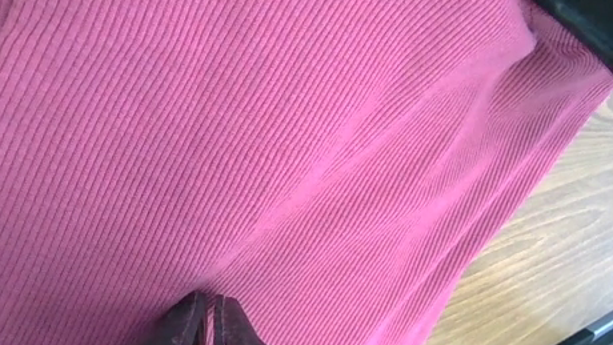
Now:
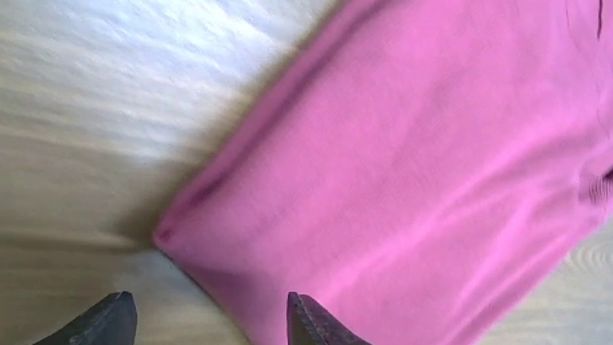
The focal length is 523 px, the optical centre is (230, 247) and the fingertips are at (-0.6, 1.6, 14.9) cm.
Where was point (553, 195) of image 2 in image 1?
[515, 67]
